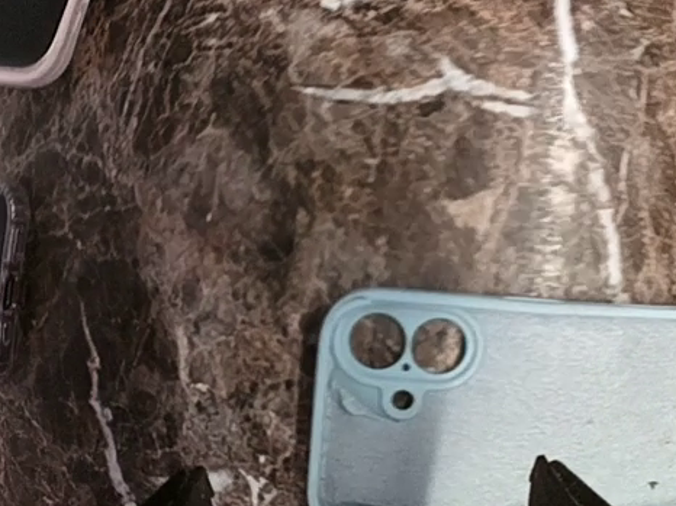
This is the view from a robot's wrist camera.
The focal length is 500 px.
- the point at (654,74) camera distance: 13.8 cm
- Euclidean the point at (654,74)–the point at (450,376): 12.2 cm
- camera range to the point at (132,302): 14.5 cm
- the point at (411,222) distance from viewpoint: 14.1 cm
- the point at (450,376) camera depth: 13.9 cm
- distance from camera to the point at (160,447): 14.4 cm
